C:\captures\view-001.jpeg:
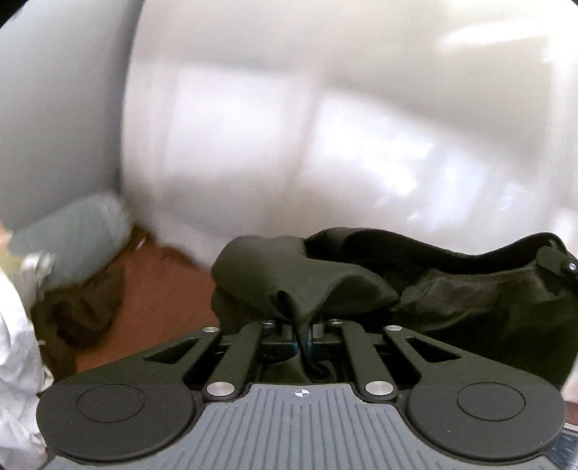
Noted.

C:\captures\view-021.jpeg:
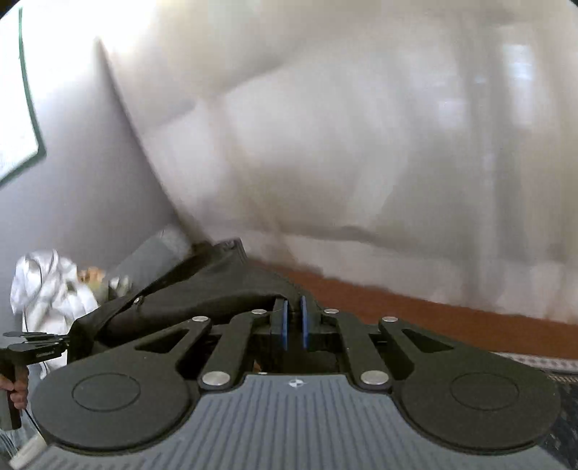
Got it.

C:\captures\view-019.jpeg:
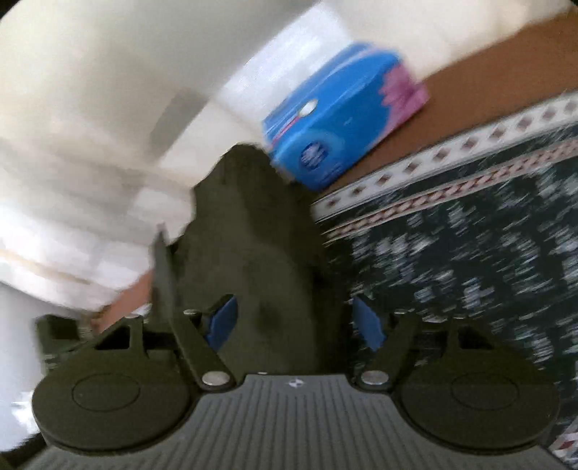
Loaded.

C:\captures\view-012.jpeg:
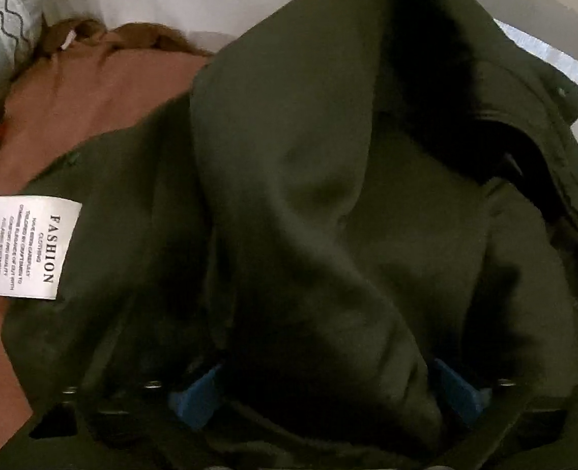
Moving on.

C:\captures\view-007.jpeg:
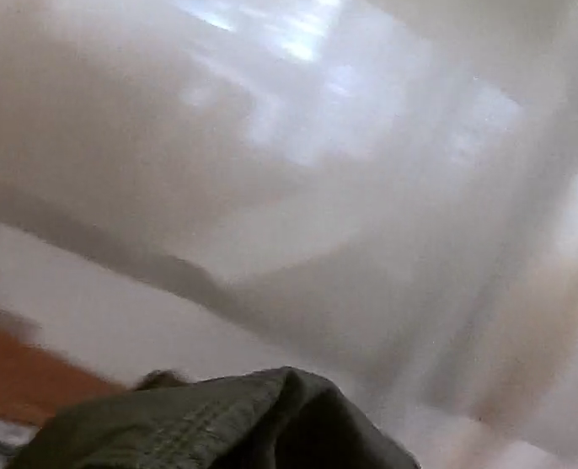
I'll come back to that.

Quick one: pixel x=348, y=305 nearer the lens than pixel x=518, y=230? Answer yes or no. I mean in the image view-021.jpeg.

No.

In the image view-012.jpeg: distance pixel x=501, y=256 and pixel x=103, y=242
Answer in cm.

14.2

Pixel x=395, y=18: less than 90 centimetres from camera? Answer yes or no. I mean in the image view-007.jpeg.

Yes.

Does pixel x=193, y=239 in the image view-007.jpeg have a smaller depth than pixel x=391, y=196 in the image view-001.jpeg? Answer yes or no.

No.

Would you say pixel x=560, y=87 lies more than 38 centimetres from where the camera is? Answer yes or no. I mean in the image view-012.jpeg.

No.

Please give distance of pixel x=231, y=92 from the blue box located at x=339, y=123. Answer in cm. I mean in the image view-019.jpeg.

12.8

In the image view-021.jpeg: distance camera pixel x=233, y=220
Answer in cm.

70.4

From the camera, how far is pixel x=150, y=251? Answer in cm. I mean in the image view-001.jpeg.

63.4

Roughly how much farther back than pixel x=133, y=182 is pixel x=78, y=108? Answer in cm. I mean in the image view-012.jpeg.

16.3

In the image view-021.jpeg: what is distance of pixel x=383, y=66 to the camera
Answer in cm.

26.5

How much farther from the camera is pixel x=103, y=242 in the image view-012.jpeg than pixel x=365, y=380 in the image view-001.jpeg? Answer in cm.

5.7

